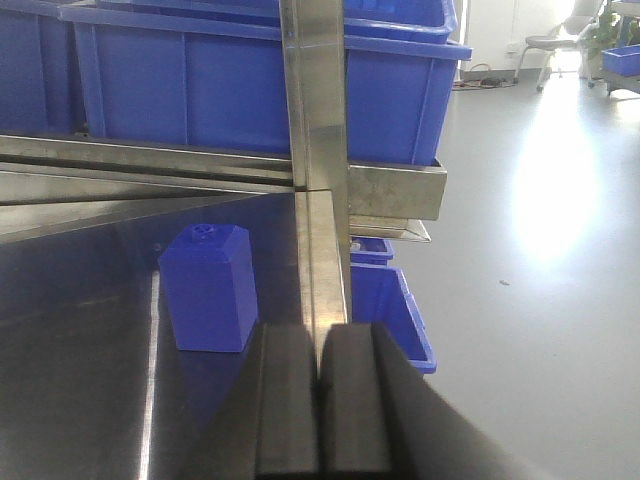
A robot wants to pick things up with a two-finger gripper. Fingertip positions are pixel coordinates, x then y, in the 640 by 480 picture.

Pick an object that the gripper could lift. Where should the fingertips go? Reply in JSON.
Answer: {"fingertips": [[143, 298], [272, 263]]}

